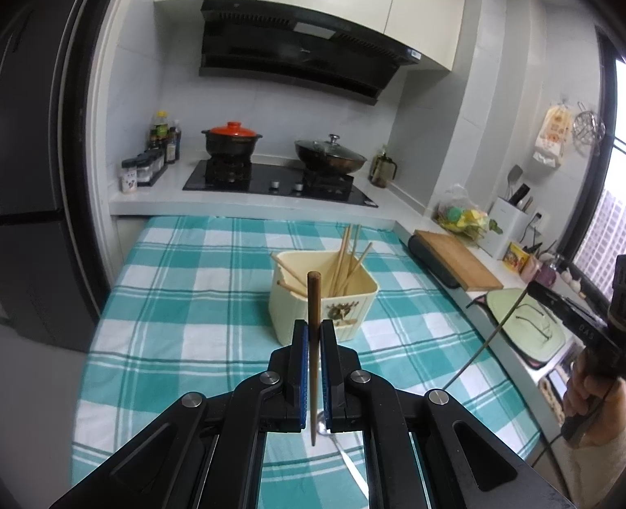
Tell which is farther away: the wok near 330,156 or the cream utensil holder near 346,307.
The wok
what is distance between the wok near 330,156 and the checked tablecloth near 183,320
77.5 cm
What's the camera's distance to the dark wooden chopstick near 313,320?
12.1 cm
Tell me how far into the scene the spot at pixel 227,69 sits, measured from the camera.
85.5 cm
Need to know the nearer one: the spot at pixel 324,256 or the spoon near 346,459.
The spoon near 346,459
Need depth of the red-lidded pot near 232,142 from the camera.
84.2 cm
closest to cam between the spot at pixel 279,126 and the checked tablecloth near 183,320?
The checked tablecloth near 183,320
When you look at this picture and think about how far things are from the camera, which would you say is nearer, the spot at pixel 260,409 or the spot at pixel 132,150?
The spot at pixel 260,409
